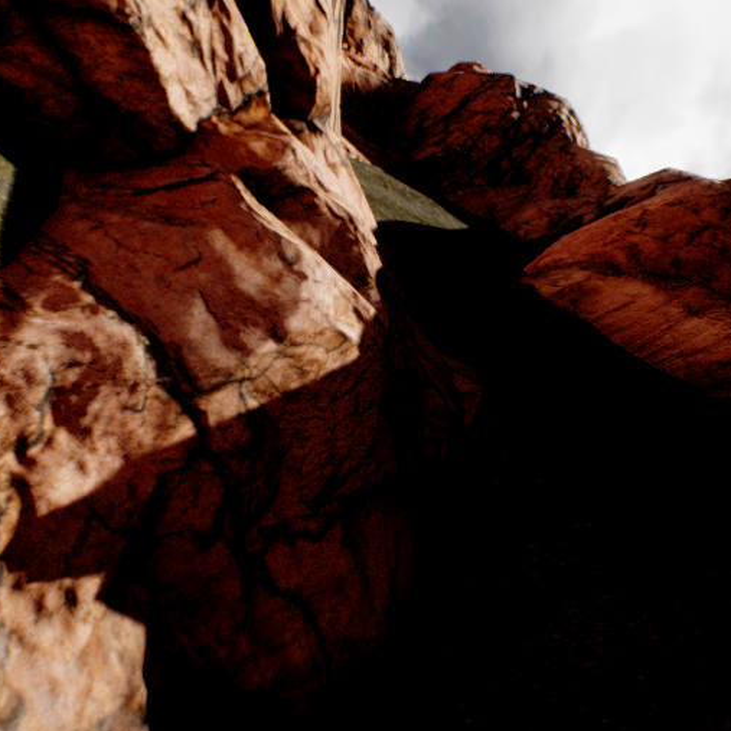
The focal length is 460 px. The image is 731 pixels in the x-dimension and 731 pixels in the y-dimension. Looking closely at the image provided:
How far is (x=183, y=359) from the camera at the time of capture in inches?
233

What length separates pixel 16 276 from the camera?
6.16m

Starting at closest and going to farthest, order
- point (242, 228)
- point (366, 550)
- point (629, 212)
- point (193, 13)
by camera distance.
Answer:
point (366, 550), point (242, 228), point (193, 13), point (629, 212)

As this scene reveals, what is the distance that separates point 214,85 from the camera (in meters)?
9.50

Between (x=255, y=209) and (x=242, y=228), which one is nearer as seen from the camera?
(x=242, y=228)

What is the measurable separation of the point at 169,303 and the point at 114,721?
4.72 metres

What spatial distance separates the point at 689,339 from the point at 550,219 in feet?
50.1

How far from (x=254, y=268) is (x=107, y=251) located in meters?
2.19

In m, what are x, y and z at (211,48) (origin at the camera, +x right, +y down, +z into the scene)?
(-3.18, -6.48, 9.38)

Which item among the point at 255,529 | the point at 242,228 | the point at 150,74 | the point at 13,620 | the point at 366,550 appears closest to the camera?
the point at 13,620

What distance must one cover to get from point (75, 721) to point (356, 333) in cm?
571

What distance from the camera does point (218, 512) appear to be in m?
5.81

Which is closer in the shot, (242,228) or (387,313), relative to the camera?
(242,228)

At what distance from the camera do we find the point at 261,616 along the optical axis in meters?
5.70

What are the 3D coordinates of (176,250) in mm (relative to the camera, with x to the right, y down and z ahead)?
(-2911, -1764, 6978)

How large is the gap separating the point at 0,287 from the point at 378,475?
240 inches

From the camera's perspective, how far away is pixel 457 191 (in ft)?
95.0

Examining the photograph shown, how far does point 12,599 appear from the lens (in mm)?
4087

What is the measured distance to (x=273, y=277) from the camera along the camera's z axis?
23.2ft

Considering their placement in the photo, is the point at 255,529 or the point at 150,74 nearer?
the point at 255,529

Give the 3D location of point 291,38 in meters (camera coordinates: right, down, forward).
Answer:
(-1.90, -8.31, 11.72)

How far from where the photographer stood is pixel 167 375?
5.75 m

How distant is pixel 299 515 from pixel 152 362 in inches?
114
